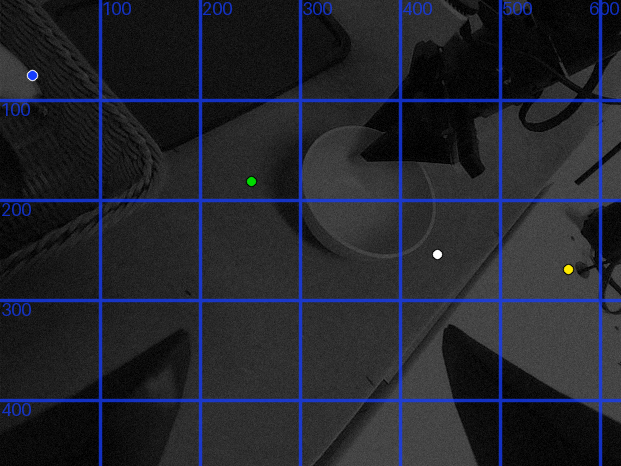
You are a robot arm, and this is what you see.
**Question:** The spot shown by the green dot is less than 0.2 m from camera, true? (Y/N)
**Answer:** N

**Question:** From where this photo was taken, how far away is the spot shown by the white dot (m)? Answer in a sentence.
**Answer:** Along the camera's viewing axis, the spot shown by the white dot is 0.428 m out.

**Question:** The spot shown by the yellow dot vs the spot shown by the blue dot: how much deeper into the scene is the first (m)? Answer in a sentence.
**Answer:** Behind the spot shown by the blue dot, at a greater camera distance, sits the spot shown by the yellow dot, by 0.161 m.

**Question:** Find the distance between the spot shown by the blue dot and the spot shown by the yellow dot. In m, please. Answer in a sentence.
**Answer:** From the spot shown by the blue dot to the spot shown by the yellow dot it is 0.526 m.

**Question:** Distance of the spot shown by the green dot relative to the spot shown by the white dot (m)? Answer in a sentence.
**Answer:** The direct distance between the spot shown by the white dot and the spot shown by the green dot works out to 0.191 m.

